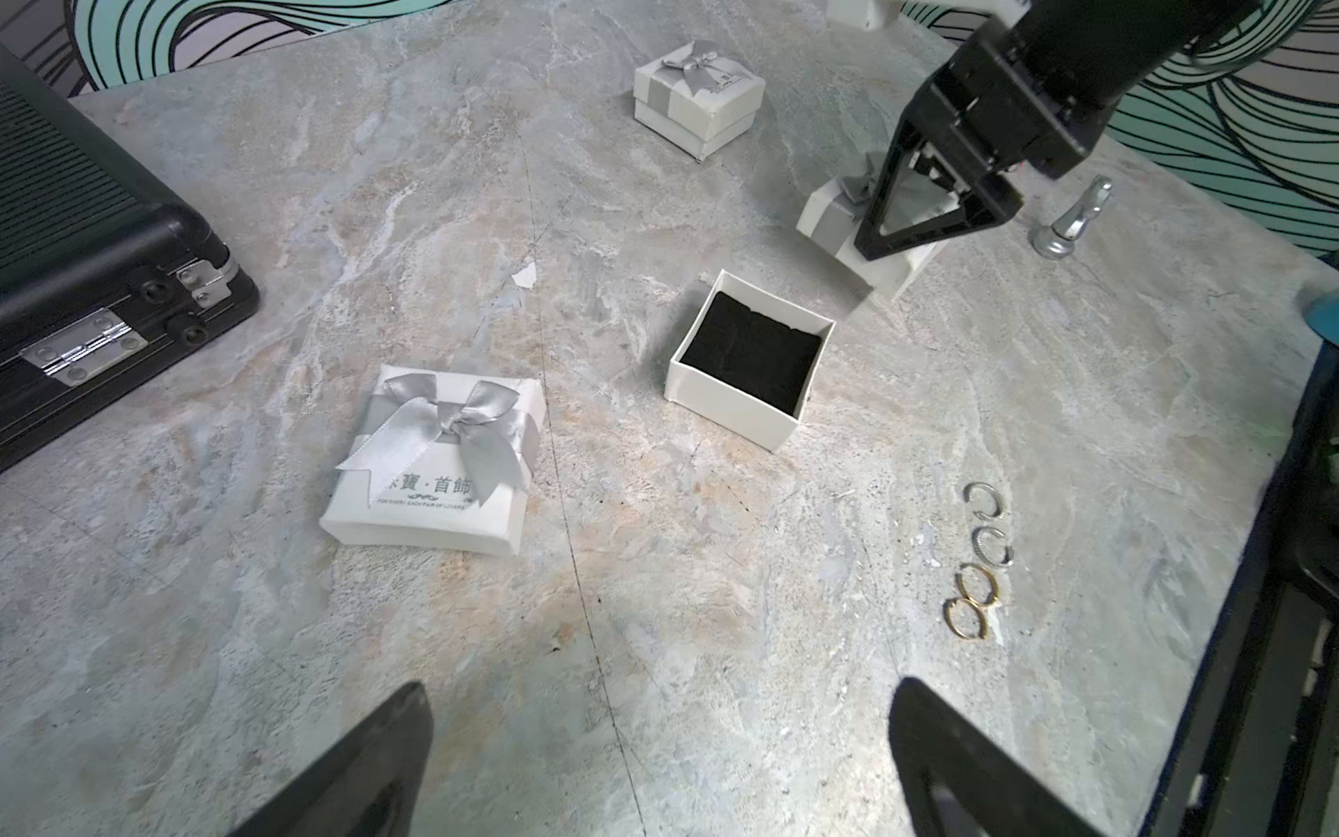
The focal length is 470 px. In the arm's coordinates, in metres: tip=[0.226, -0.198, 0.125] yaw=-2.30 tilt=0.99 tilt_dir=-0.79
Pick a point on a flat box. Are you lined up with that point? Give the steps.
Flat box: at (435, 500)
Where the gripper would land if lowered straight down: (635, 703)
Offset right in the image ≈ -0.085 m
Offset up in the image ≈ 0.069 m
Image right, in the arm's axes = (cos(yaw), sin(yaw)) = (cos(-2.30), sin(-2.30)) = (-0.666, -0.746)
Image up, in the arm's axes = (-sin(yaw), cos(yaw)) = (0.746, -0.666)
Move = offset right · image right + offset up · image up = -0.085 · (-0.666, -0.746) + 0.069 · (0.746, -0.666) = (0.108, 0.017) m
Goal = tip + move = (0.226, -0.198) + (0.108, 0.017) = (0.334, -0.181) m
Distance to move = √(0.108² + 0.017²) = 0.109 m
Lined up (within 0.02 m)? 0.109 ≥ 0.02, so no
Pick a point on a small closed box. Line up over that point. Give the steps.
Small closed box: at (699, 93)
Where the gripper would land if lowered straight down: (635, 703)
Offset right in the image ≈ 0.036 m
Offset up in the image ≈ 0.368 m
Image right, in the arm's axes = (cos(yaw), sin(yaw)) = (cos(-2.30), sin(-2.30)) = (-0.666, -0.746)
Image up, in the arm's axes = (-sin(yaw), cos(yaw)) = (0.746, -0.666)
Move = offset right · image right + offset up · image up = 0.036 · (-0.666, -0.746) + 0.368 · (0.746, -0.666) = (0.251, -0.272) m
Goal = tip + move = (0.226, -0.198) + (0.251, -0.272) = (0.477, -0.470) m
Distance to move = √(0.251² + (-0.272)²) = 0.370 m
Lined up already (within 0.02 m)? 0.370 ≥ 0.02, so no
